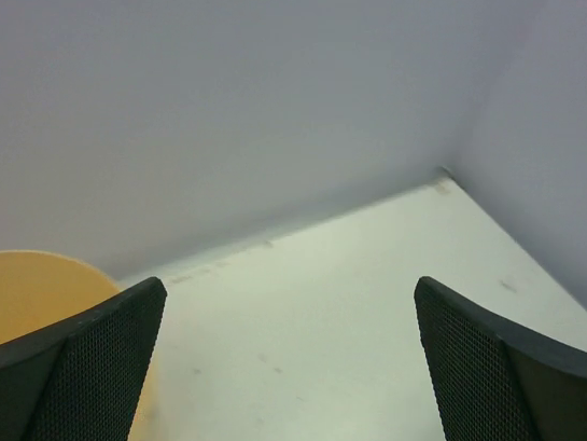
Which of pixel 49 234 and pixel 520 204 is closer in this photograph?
pixel 49 234

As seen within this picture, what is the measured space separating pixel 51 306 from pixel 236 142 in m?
0.296

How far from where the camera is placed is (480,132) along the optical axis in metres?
0.857

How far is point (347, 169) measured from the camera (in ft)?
2.457

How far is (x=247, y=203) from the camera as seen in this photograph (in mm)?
673

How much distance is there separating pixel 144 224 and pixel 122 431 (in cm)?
50.9

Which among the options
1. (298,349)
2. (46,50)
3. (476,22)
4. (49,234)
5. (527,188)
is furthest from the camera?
(527,188)

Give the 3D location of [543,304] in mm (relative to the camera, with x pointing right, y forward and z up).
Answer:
(434, 704, -146)

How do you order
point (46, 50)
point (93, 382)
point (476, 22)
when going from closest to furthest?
point (93, 382) < point (46, 50) < point (476, 22)

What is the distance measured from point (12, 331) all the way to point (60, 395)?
40.4 cm

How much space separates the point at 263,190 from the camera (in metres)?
0.672

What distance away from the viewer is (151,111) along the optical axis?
18.76 inches

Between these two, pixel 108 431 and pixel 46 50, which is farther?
pixel 46 50

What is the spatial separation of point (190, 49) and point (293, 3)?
126 mm

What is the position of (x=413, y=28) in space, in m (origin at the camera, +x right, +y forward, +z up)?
(0.167, 0.586, 0.267)

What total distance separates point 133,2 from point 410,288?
0.552 meters

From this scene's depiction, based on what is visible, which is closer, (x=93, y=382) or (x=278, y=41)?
(x=93, y=382)

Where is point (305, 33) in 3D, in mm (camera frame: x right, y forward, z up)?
(14, 505, 221)

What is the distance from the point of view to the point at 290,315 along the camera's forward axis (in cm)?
63.0

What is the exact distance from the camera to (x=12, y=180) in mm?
451

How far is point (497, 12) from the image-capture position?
25.61 inches

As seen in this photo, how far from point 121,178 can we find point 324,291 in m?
0.340

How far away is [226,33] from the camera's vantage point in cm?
45.5
